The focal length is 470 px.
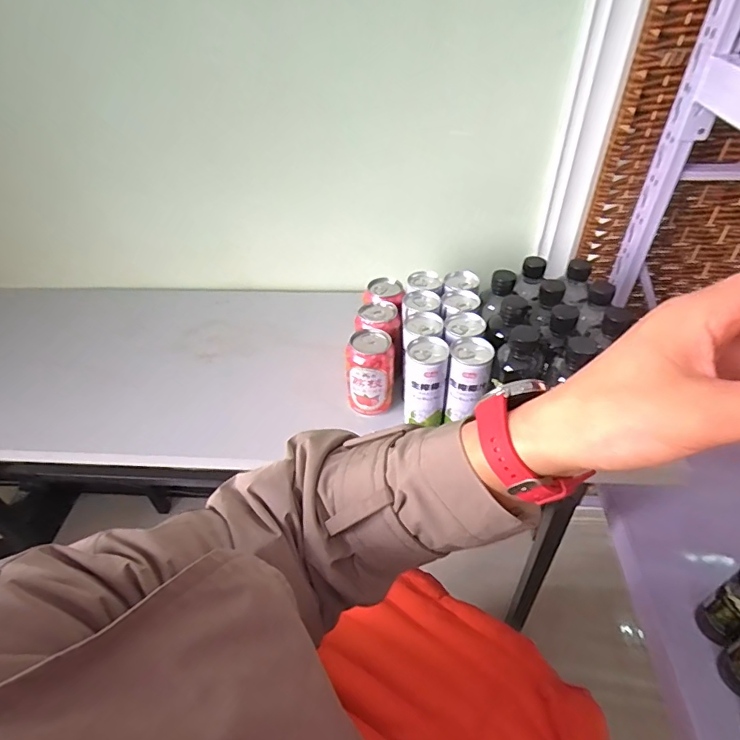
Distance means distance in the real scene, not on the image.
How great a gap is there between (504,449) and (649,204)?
679 mm

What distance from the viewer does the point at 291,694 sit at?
20.4 cm

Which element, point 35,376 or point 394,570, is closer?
point 394,570

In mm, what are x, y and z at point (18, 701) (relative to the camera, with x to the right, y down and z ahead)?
(-114, 108, 154)

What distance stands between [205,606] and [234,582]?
0.056ft

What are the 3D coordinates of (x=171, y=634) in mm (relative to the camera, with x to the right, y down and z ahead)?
(-81, 107, 192)

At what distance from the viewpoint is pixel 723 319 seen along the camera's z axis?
19.3cm

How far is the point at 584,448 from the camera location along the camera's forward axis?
20.9 centimetres

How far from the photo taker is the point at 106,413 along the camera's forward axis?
41.05 inches

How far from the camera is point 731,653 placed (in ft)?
1.949

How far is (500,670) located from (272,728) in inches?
19.56

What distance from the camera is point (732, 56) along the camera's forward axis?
22.94 inches

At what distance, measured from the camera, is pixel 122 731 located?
16.0cm

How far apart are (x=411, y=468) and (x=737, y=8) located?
69.6 cm

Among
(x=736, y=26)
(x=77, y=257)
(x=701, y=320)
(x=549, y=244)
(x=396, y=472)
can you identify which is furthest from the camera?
(x=77, y=257)

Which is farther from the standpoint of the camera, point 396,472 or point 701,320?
point 396,472

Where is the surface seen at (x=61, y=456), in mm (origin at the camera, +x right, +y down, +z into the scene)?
(-409, 115, 628)

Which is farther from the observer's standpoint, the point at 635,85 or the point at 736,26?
the point at 635,85

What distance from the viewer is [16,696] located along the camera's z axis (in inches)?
6.08

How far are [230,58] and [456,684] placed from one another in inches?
32.94

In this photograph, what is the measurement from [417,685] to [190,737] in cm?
48.0

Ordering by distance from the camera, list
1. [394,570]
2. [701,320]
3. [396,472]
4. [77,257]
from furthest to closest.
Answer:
1. [77,257]
2. [394,570]
3. [396,472]
4. [701,320]

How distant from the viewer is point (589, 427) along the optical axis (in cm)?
20.6
